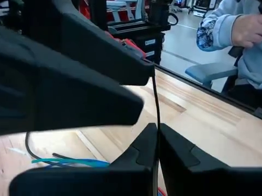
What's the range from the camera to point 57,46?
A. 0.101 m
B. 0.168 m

A

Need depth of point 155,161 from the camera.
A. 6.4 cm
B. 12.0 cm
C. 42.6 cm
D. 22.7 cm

A

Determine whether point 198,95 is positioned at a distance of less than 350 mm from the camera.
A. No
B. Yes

B

